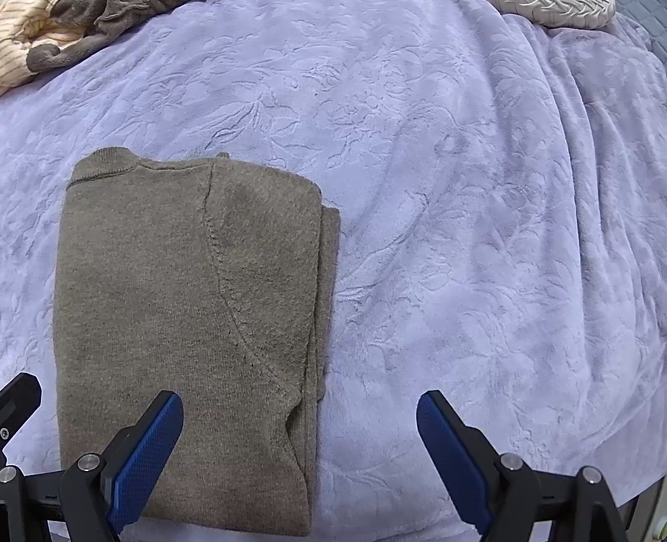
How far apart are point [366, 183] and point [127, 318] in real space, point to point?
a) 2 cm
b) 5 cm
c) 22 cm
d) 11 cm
c
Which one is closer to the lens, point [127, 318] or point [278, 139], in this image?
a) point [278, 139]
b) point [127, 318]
b
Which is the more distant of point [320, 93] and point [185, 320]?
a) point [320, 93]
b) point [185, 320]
a
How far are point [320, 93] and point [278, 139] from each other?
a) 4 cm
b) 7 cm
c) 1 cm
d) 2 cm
b
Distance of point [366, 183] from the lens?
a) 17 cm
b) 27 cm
b
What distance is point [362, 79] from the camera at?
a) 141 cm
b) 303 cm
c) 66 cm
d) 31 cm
d
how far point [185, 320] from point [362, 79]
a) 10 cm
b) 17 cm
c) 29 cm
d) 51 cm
c
